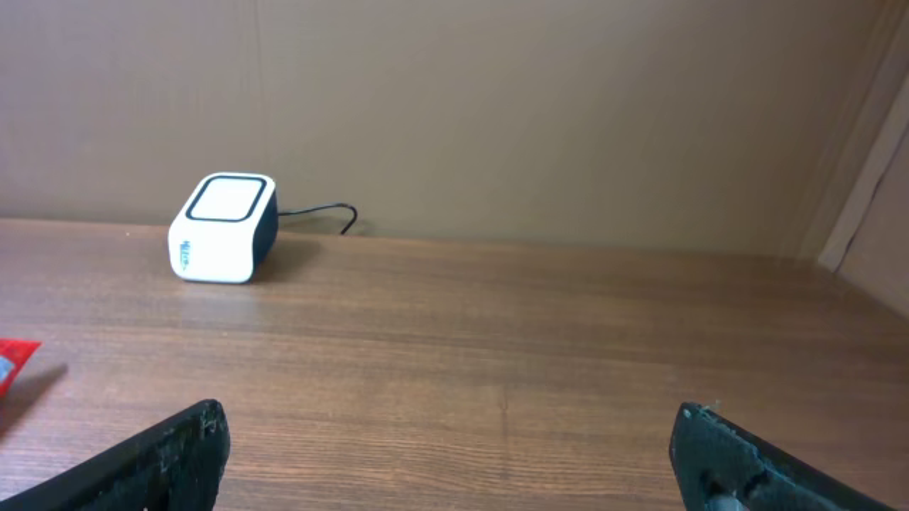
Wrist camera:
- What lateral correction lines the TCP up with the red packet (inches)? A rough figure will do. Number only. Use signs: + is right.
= -13
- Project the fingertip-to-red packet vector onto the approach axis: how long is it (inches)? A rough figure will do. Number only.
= 8
